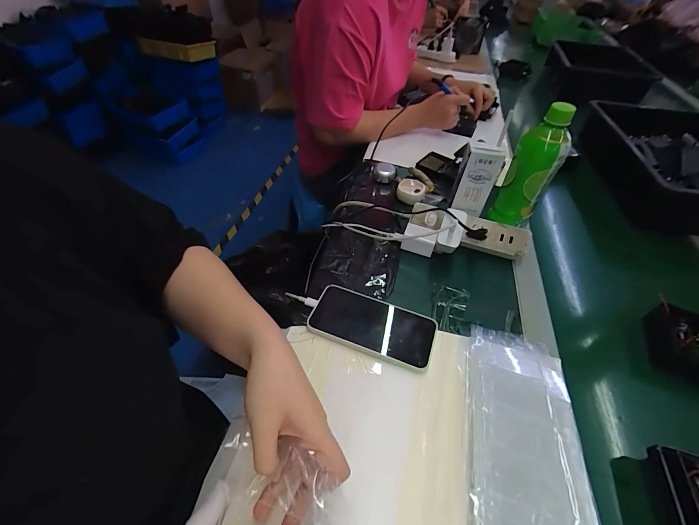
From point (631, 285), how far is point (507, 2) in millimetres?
1289

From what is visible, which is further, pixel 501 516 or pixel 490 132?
pixel 490 132

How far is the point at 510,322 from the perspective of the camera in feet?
1.382

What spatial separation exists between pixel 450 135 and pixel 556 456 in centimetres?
66.6

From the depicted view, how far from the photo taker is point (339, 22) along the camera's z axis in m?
0.545

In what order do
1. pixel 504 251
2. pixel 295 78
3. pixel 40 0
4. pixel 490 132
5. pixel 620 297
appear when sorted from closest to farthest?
1. pixel 504 251
2. pixel 620 297
3. pixel 295 78
4. pixel 490 132
5. pixel 40 0

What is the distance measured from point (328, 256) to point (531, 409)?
322mm

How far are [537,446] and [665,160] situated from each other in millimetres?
577

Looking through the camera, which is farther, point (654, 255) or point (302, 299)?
point (654, 255)

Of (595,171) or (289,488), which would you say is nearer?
(289,488)

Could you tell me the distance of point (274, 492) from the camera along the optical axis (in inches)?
10.58

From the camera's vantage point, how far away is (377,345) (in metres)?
0.382

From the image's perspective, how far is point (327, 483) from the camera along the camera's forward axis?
9.83 inches

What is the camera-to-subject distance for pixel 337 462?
25.9 centimetres

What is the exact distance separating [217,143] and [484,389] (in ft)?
6.498

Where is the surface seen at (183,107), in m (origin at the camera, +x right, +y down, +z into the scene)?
(-0.816, -0.757, 1.549)

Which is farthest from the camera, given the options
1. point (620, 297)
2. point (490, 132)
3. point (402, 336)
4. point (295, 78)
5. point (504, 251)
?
point (490, 132)

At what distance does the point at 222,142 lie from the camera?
6.167ft

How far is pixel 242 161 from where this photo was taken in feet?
6.121

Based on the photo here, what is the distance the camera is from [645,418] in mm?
419

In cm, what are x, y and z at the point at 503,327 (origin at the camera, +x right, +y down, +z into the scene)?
(20.4, 8.5, 41.6)

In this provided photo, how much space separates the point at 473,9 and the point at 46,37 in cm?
179.9

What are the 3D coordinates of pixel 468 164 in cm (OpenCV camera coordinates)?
(18.2, -15.1, 48.4)
